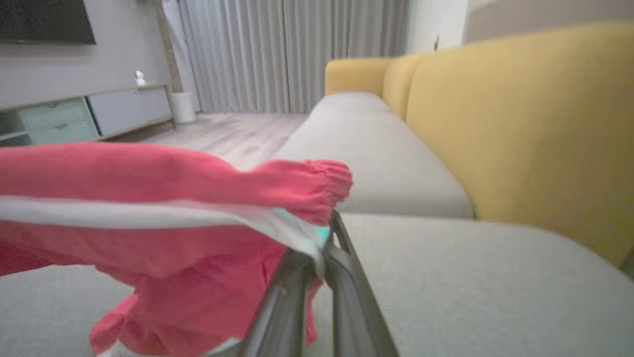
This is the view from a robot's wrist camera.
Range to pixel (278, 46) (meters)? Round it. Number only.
3.3
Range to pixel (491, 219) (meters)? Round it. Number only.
0.5
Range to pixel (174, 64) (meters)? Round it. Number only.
2.9
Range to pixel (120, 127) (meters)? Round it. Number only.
2.1
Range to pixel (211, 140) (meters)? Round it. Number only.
2.4
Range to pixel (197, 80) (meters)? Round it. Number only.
3.6
